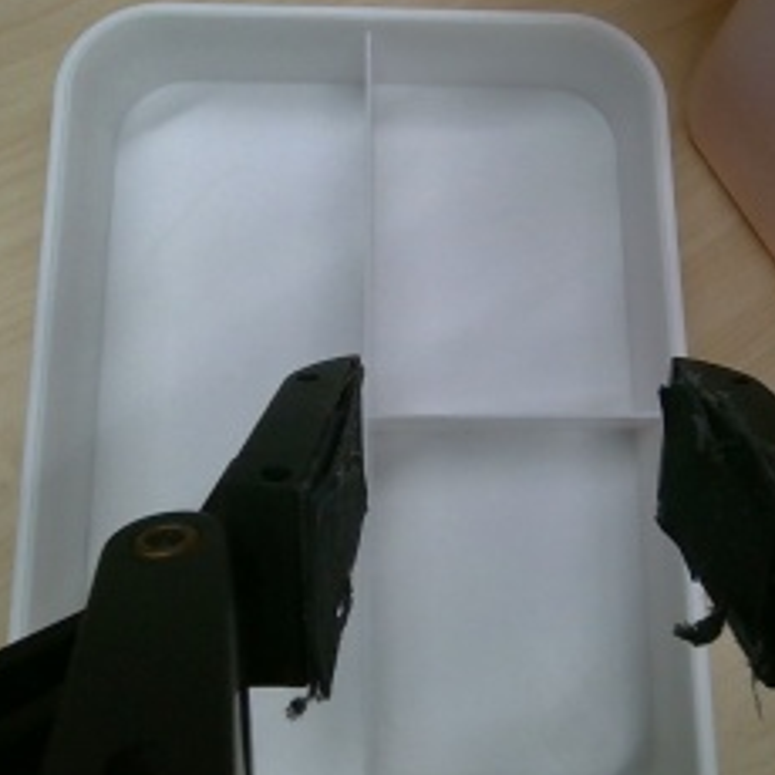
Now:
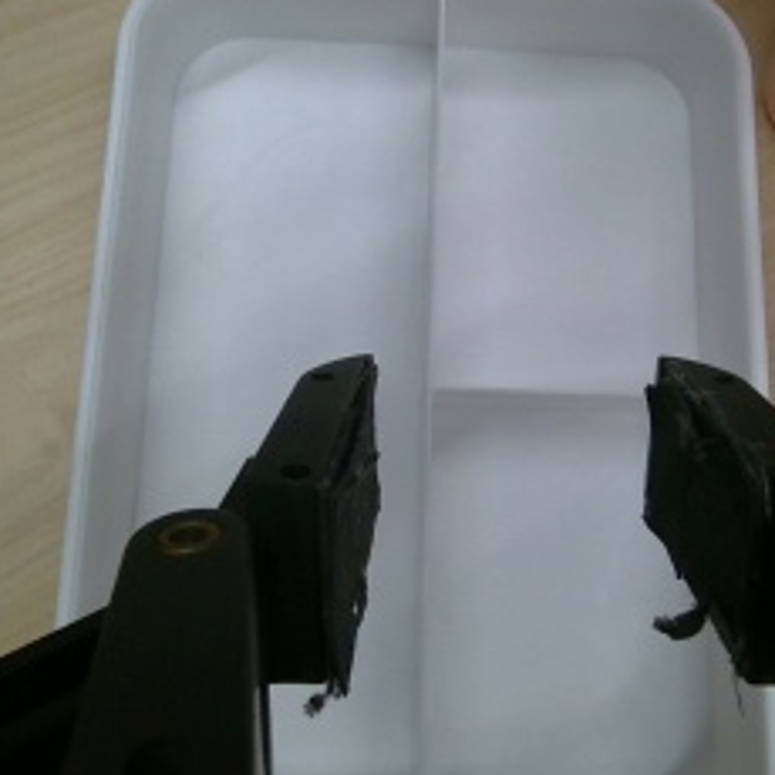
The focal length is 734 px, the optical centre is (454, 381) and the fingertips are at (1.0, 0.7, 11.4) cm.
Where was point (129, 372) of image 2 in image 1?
[76, 411]
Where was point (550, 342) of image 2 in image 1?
[489, 367]
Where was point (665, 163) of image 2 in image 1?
[593, 188]
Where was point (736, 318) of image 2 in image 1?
[661, 337]
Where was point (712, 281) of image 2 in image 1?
[640, 302]
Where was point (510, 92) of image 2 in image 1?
[442, 126]
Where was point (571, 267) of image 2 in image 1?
[505, 294]
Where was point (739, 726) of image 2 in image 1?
[675, 733]
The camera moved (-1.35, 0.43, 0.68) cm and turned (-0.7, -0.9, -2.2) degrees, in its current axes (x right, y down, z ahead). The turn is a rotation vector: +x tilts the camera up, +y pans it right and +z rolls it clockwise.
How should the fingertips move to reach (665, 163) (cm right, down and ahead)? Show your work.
Same point in image 1: (593, 188)
Lens distortion: small
Without the rotation = (593, 188) rotated by (0.7, 0.9, 2.2) degrees = (613, 183)
Parallax in x = 613 − 665 = -52 px
Pixels from centre = 613 − 454 = 159 px
Depth = (focal length × move right − pixels from centre × move ahead) / parallax = (734 × (-1.35) − 159 × 0.68) / (-52) = (-990.9 − 108.12) / (-52) = -1099.02 / (-52) = 21.1 cm
Right of the camera = (x − centre x) × depth / focal length = (665 − 454) × 21.1 / 734 = 6.1 cm
Down from the camera = (y − centre y) × depth / focal length = (163 − 381) × 21.1 / 734 = -6.3 cm
From the fingertips = (right, down, depth) − fingertips = (6.1, -6.3, 21.1) − (1.0, 0.7, 11.4) = (5.1, -7.0, 9.7) cm
If I closed now, would that point be between the fingertips? no
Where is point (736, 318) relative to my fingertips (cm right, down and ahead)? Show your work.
Same point in image 1: (661, 337)
Lens distortion: small
Without the rotation = (661, 337) rotated by (0.7, 0.9, 2.2) degrees = (675, 336)
Parallax in x = 675 − 736 = -61 px
Pixels from centre = 675 − 454 = 221 px
Depth = (focal length × move right − pixels from centre × move ahead) / parallax = (734 × (-1.35) − 221 × 0.68) / (-61) = (-990.9 − 150.28) / (-61) = -1141.18 / (-61) = 18.7 cm
Right of the camera = (x − centre x) × depth / focal length = (736 − 454) × 18.7 / 734 = 7.2 cm
Down from the camera = (y − centre y) × depth / focal length = (318 − 381) × 18.7 / 734 = -1.6 cm
From the fingertips = (right, down, depth) − fingertips = (7.2, -1.6, 18.7) − (1.0, 0.7, 11.4) = (6.2, -2.3, 7.3) cm
If I closed now, would that point be between the fingertips? no
